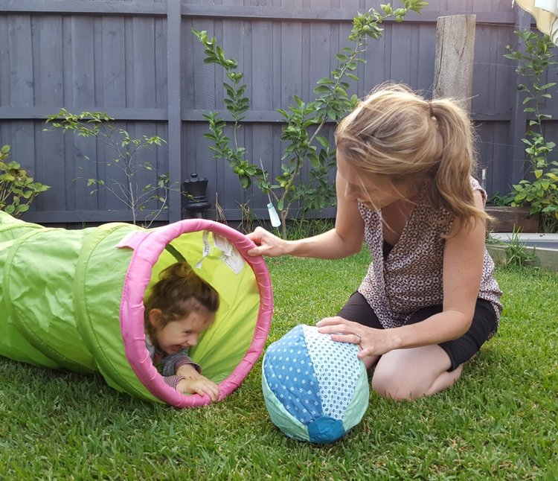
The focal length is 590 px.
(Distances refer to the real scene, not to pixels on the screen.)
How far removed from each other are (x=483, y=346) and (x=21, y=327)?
5.82 ft

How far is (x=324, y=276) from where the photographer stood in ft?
13.2

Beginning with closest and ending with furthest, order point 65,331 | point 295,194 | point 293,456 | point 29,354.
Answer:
point 293,456, point 65,331, point 29,354, point 295,194

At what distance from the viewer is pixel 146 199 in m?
5.65

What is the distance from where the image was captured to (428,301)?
2.19 m

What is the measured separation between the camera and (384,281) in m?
2.21

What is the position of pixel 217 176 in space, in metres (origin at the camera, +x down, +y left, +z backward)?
(-0.61, 0.59, -5.71)

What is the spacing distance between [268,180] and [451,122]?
4.05m

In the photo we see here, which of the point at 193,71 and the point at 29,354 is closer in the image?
the point at 29,354

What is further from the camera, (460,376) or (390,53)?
(390,53)

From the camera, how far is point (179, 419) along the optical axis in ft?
5.92

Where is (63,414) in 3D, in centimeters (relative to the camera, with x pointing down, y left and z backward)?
(55, 68, -187)

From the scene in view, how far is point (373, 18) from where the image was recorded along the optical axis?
16.9ft

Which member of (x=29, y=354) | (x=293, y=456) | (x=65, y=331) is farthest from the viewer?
(x=29, y=354)

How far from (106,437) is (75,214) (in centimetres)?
413

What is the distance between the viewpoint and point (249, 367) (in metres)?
2.15

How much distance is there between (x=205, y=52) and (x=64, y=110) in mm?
1312

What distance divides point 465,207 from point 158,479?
1126mm

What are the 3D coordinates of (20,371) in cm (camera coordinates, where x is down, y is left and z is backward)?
(50, 99, -227)

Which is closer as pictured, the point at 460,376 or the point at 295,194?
the point at 460,376

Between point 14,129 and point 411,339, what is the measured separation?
15.7ft

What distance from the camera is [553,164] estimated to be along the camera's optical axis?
5570 mm

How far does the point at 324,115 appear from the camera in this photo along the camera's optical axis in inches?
205
